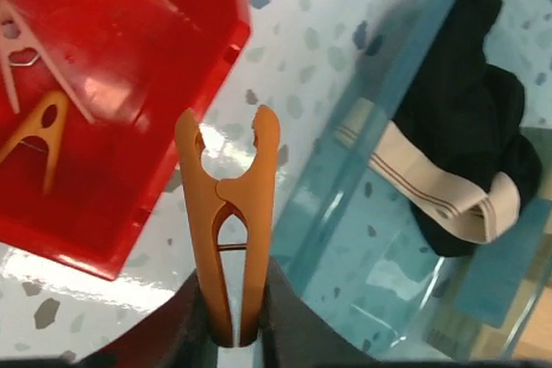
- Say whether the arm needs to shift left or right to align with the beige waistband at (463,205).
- right
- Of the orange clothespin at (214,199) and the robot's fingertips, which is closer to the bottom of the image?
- the robot's fingertips
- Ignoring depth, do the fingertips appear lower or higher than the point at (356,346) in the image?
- higher
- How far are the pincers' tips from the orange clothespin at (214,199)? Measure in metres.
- ~0.044 m
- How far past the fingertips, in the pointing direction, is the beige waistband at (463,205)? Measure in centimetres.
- ~14.4 cm
